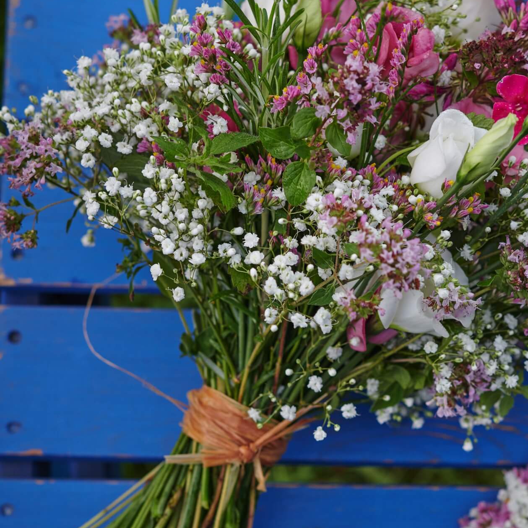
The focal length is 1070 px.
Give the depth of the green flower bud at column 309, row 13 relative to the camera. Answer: About 51.4 centimetres.
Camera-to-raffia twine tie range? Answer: 58.3 centimetres from the camera.
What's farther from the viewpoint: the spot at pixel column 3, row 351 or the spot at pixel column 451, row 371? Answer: The more distant is the spot at pixel column 3, row 351.
